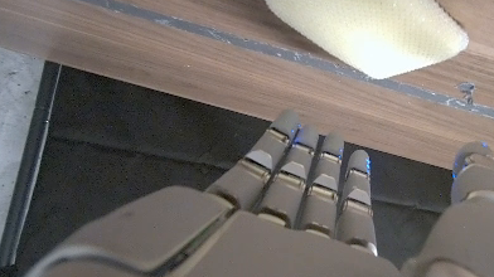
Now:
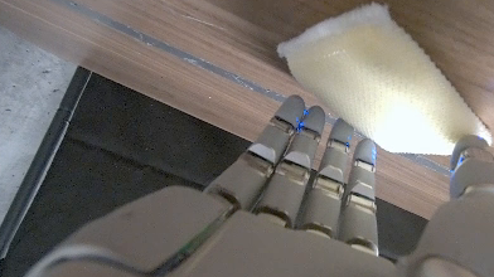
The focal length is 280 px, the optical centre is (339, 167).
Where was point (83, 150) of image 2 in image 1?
[69, 147]
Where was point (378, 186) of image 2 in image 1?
[368, 135]
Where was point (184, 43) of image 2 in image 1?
[153, 0]
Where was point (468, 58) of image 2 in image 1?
out of view
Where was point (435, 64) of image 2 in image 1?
out of view
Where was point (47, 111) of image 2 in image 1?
[23, 114]
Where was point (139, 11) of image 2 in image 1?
out of view
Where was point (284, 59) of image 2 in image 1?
out of view
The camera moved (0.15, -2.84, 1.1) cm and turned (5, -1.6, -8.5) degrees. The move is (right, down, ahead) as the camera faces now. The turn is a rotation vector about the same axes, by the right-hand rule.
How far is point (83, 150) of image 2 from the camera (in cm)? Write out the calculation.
Match in image 1: (69, 147)
Lens distortion: small
With the camera's turn undone = (69, 147) rotated by (-5, 1.6, 8.5) degrees = (90, 134)
Disparity in y = 134 − 150 = -16 px
Pixels from centre = 134 − 167 = -33 px
Depth = (focal length × move down − pixels from centre × move ahead) / disparity = (280 × (-2.84) − (-33) × 1.1) / (-16) = (-795.2 − (-36.3)) / (-16) = -758.9 / (-16) = 47.4 cm
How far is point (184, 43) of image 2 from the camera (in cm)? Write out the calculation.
Match in image 1: (153, 0)
Lens distortion: small, but non-square pixels can throw off triangulation
Depth ≈ 21.4 cm
